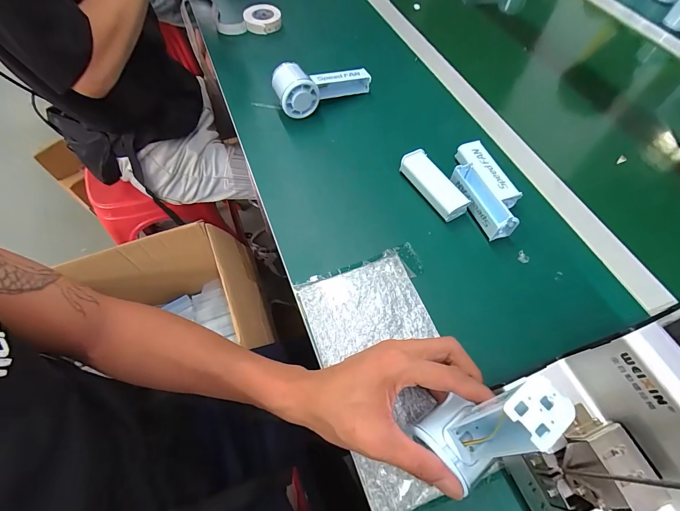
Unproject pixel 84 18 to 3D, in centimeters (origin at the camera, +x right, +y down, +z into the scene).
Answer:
(-34.1, -31.6, 44.0)

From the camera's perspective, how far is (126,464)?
0.316 metres

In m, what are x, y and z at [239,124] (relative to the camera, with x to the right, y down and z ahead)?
(-0.163, -0.212, 0.534)

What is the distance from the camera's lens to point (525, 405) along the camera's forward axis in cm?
17.2

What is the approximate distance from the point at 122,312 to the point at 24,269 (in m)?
0.090

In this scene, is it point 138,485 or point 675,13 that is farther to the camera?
point 675,13

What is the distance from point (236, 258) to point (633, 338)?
0.745 metres

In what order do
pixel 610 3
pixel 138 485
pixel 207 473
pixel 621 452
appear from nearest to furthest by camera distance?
pixel 621 452
pixel 138 485
pixel 207 473
pixel 610 3

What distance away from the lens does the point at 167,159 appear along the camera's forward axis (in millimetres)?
672

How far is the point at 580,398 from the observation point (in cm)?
24.0

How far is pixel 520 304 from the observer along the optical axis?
393 mm

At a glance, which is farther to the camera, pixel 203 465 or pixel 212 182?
pixel 212 182

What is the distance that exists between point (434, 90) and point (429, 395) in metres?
0.450

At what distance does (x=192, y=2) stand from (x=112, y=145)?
0.329 meters

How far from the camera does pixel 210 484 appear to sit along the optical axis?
38.9cm

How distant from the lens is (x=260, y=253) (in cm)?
119.3

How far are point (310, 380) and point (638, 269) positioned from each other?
1.190ft

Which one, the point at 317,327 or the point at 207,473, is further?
the point at 207,473

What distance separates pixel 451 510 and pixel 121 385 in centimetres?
34.4

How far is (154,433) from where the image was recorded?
1.200 ft

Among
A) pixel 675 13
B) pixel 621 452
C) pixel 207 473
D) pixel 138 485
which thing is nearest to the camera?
pixel 621 452

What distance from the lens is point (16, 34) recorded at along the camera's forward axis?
1.330 feet

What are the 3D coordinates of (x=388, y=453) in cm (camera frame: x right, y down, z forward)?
(3.5, 14.3, 23.8)
